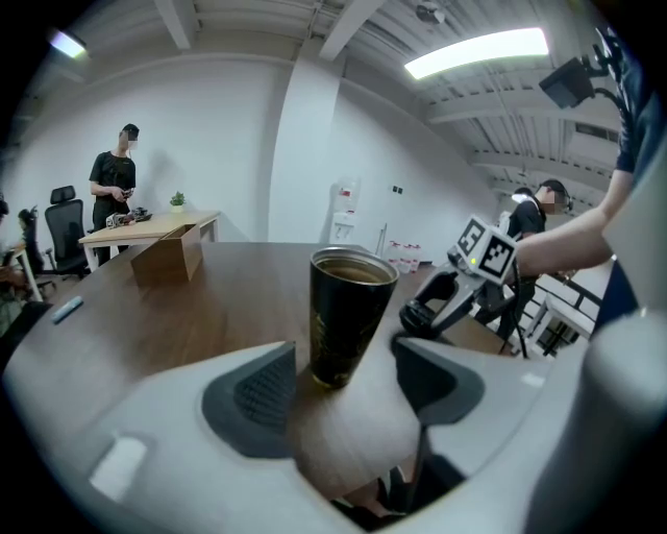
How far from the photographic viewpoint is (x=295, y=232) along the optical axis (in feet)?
5.641

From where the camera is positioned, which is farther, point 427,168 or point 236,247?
point 427,168

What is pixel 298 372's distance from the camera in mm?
191

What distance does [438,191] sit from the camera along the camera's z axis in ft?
8.274

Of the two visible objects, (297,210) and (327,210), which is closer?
(297,210)

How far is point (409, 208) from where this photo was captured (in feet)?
7.998

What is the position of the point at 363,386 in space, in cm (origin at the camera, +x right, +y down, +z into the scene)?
(3.4, 17.2, 18.5)

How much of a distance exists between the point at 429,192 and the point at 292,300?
3076mm

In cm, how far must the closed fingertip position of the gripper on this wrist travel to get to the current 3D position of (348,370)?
8.9

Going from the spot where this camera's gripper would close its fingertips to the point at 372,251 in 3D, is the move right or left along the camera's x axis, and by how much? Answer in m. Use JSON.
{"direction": "right", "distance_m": 0.542}

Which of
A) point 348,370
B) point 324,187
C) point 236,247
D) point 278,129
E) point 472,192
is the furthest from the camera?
point 472,192

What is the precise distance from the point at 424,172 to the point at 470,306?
2.894 m

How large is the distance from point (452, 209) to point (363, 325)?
12.687ft

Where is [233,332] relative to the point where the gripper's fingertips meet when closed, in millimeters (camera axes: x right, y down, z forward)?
(-187, 64, 117)

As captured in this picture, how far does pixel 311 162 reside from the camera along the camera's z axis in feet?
4.745

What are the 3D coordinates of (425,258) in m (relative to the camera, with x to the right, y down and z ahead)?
(1.866, -0.120, 3.117)

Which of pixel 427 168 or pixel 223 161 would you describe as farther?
pixel 427 168

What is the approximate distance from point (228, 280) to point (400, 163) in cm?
259.5

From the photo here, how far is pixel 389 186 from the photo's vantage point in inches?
84.20

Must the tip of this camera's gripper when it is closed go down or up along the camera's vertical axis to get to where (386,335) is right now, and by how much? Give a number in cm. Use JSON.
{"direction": "down", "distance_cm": 8.9}

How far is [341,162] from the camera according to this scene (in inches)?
69.32

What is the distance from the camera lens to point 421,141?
1.976 meters

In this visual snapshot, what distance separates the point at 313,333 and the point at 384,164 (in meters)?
2.429

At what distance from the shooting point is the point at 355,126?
160.4cm

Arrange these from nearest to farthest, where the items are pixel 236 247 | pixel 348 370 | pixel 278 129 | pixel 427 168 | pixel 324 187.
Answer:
1. pixel 348 370
2. pixel 236 247
3. pixel 278 129
4. pixel 324 187
5. pixel 427 168

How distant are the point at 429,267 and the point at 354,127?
309.6cm

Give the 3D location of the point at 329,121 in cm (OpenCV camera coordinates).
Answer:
(-9.4, -149.0, 130.6)
